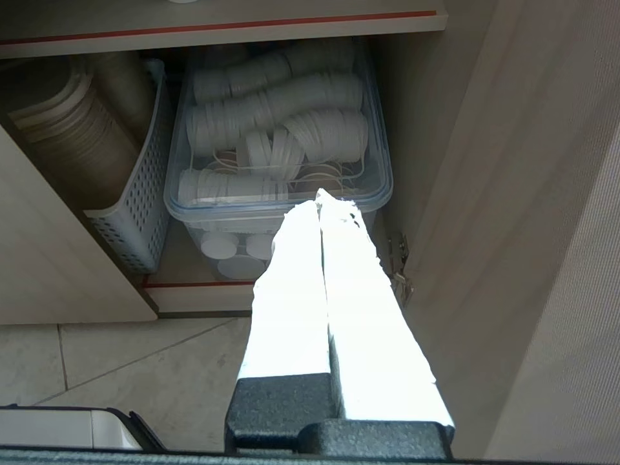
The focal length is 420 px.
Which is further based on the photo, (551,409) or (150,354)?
(150,354)

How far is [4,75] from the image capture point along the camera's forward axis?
0.503 metres

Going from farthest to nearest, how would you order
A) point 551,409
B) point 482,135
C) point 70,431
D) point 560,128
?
point 70,431 → point 482,135 → point 551,409 → point 560,128

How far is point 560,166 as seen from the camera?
23.4 centimetres

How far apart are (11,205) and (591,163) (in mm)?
514

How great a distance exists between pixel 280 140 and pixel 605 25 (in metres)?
0.459

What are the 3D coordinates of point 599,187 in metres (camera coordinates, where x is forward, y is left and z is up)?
(0.207, -0.139, 0.022)

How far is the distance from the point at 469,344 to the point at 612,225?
0.224m

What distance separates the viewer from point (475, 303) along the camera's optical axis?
37.4 cm

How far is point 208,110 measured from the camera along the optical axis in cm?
65.7

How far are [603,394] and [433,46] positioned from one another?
342 millimetres

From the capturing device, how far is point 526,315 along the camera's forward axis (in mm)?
288

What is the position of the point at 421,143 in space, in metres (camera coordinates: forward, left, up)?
(0.488, -0.128, 0.103)

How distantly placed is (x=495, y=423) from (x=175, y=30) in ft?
1.555

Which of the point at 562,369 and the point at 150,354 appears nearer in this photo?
the point at 562,369

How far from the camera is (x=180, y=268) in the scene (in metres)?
0.732

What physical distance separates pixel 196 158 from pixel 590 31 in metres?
0.527

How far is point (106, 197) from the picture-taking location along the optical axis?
0.591m

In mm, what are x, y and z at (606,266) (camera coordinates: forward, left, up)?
(209, -144, -17)

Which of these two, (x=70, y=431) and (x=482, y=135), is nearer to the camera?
(x=482, y=135)

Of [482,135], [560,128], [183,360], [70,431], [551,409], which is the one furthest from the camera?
[183,360]

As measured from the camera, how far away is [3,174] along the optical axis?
391 millimetres

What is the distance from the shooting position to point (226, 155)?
66.0cm
